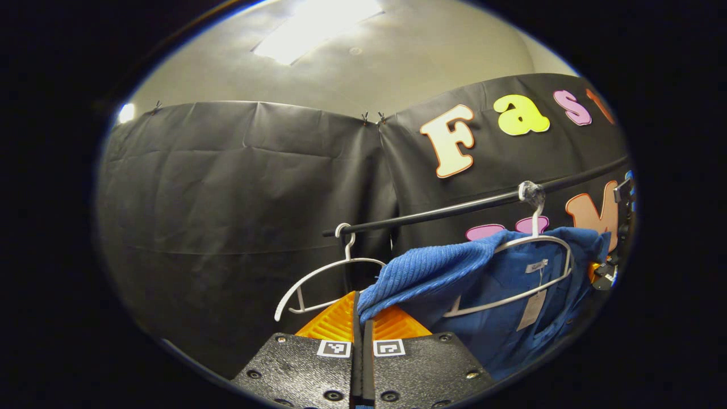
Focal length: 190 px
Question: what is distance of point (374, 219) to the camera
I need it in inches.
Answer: ~29.9 inches

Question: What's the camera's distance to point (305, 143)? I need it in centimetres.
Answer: ~69.5 centimetres

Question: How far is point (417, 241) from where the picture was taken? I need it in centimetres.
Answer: ~77.5 centimetres

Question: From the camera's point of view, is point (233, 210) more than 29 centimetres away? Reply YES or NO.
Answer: YES

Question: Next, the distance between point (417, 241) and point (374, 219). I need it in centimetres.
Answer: ~22.9 centimetres

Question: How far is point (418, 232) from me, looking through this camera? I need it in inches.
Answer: ~30.7 inches

